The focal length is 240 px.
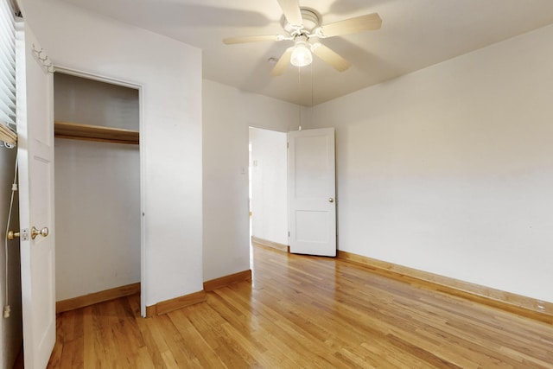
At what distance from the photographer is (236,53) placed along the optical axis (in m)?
2.52

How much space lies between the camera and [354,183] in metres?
3.73

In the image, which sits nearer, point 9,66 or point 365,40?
point 9,66

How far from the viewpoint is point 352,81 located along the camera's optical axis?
10.9ft

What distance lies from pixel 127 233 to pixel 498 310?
12.7 feet

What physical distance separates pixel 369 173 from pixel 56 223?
377 centimetres

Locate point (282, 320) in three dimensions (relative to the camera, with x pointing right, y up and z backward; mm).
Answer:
(51, -1220, -2115)

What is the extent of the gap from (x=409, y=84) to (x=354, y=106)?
82 cm

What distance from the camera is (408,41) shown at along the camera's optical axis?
238 centimetres

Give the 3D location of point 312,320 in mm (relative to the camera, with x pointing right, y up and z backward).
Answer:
(323, -1221, -2117)

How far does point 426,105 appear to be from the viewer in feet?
9.72

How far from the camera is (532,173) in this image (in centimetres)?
228

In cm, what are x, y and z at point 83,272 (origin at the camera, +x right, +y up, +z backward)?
(-194, -88, -236)

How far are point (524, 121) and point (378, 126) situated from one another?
150 cm

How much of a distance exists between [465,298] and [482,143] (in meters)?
1.68

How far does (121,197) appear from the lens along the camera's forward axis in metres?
2.58

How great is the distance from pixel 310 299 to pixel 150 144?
2.24 m

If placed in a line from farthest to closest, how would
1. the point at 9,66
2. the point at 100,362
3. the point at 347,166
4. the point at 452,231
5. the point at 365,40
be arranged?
the point at 347,166
the point at 452,231
the point at 365,40
the point at 100,362
the point at 9,66

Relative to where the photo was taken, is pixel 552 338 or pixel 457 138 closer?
pixel 552 338

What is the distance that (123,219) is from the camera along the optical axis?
260 cm

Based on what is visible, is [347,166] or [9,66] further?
[347,166]

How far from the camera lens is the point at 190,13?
1.95 metres

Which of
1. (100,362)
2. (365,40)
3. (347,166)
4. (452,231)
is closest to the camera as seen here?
(100,362)
